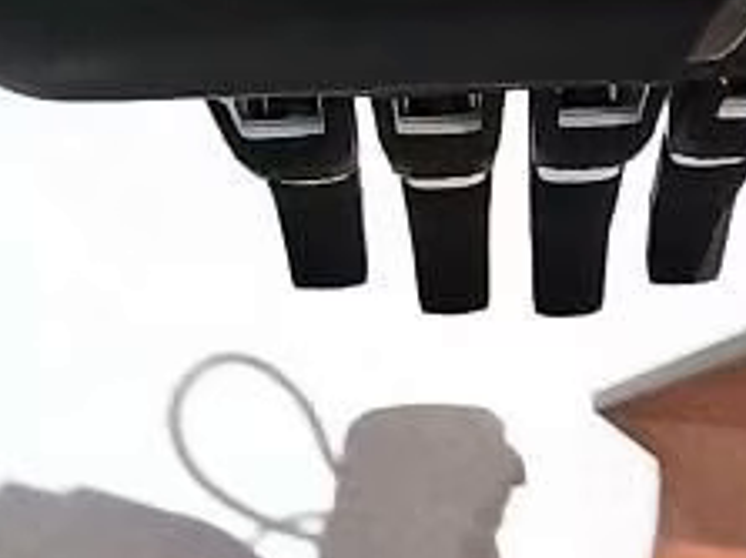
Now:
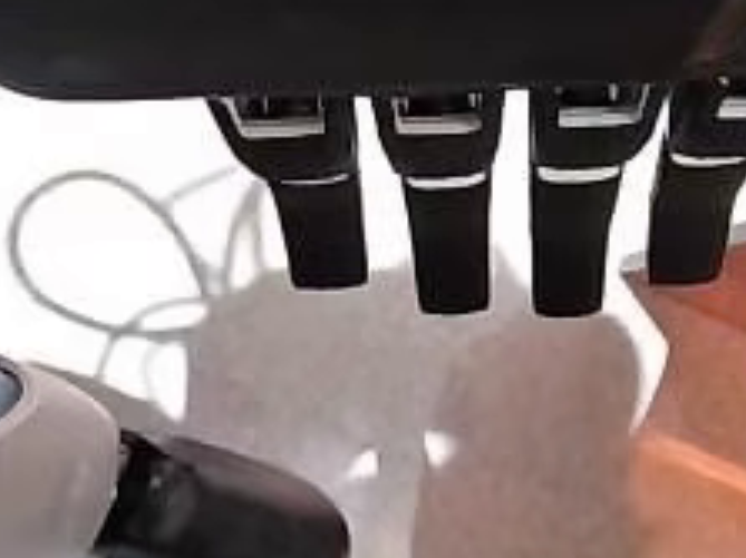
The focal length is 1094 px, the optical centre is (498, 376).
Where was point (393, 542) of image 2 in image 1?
out of view
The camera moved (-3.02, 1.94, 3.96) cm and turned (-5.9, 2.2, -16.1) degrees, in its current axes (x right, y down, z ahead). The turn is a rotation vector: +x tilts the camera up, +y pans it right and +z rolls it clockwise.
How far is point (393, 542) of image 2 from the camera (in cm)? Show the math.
In image 1: out of view, so can't triangulate
Depth ≈ 48.5 cm
